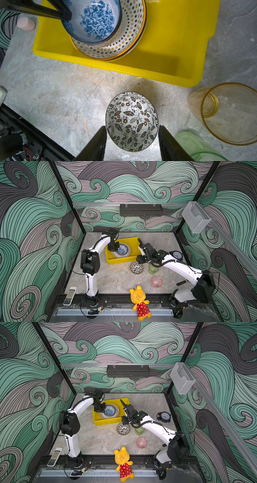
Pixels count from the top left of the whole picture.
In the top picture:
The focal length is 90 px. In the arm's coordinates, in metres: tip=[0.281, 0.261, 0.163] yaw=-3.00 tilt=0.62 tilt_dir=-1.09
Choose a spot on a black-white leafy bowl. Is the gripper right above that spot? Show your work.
Black-white leafy bowl: pixel (131, 119)
Going straight down, the gripper lands at: (143, 106)
Error right in the image ~ -0.035 m
Error up in the image ~ -0.033 m
Image right, in the arm's axes = (cos(yaw), sin(yaw)) = (cos(-3.00), sin(-3.00)) = (-0.990, -0.141)
Image up, in the arm's axes = (-sin(yaw), cos(yaw)) = (0.141, -0.990)
Move = error right * image right + error up * image up = -0.035 * (-0.990, -0.141) + (-0.033) * (0.141, -0.990) = (0.030, 0.038) m
New position = tip + move = (0.281, 0.261) + (0.030, 0.038) = (0.311, 0.299) m
Length of the move = sqrt(0.030**2 + 0.038**2) = 0.048 m
Lined up (within 0.02 m)? 0.048 >= 0.02, so no
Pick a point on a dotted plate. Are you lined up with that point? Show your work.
Dotted plate: pixel (125, 41)
Going straight down, the gripper lands at: (143, 106)
Error right in the image ~ -0.043 m
Error up in the image ~ 0.158 m
Image right, in the arm's axes = (cos(yaw), sin(yaw)) = (cos(-3.00), sin(-3.00)) = (-0.990, -0.141)
Image up, in the arm's axes = (-sin(yaw), cos(yaw)) = (0.141, -0.990)
Move = error right * image right + error up * image up = -0.043 * (-0.990, -0.141) + 0.158 * (0.141, -0.990) = (0.065, -0.150) m
New position = tip + move = (0.281, 0.261) + (0.065, -0.150) = (0.346, 0.111) m
Length of the move = sqrt(0.065**2 + (-0.150)**2) = 0.163 m
Lined up (within 0.02 m)? 0.163 >= 0.02, so no
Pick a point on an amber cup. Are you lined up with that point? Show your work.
Amber cup: pixel (229, 114)
Going straight down, the gripper lands at: (143, 106)
Error right in the image ~ 0.188 m
Error up in the image ~ -0.011 m
Image right, in the arm's axes = (cos(yaw), sin(yaw)) = (cos(-3.00), sin(-3.00)) = (-0.990, -0.141)
Image up, in the arm's axes = (-sin(yaw), cos(yaw)) = (0.141, -0.990)
Move = error right * image right + error up * image up = 0.188 * (-0.990, -0.141) + (-0.011) * (0.141, -0.990) = (-0.188, -0.016) m
New position = tip + move = (0.281, 0.261) + (-0.188, -0.016) = (0.093, 0.245) m
Length of the move = sqrt((-0.188)**2 + (-0.016)**2) = 0.189 m
Lined up (within 0.02 m)? 0.189 >= 0.02, so no
